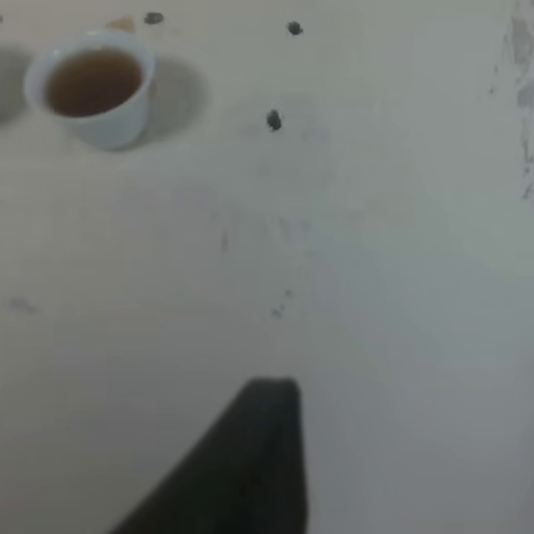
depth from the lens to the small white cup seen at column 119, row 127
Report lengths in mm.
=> 449 millimeters
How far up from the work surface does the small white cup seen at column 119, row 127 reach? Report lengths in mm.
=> 43 millimeters
